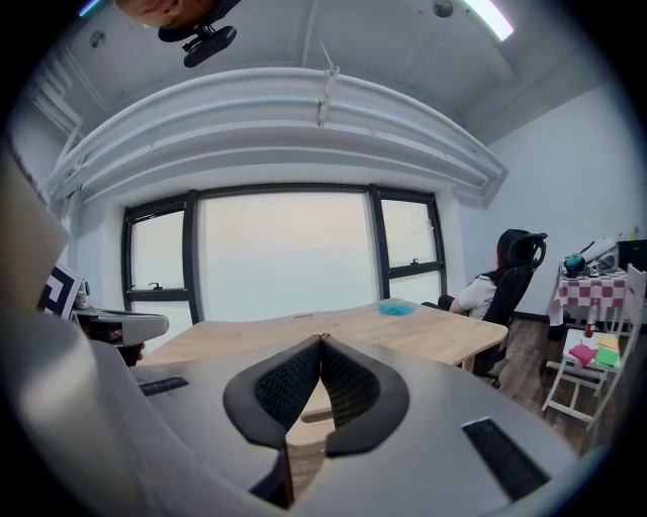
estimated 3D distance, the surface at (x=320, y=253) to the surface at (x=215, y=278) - 0.90 metres.
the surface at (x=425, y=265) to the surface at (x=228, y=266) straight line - 1.92 metres.
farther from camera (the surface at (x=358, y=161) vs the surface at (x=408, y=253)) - The surface at (x=408, y=253).
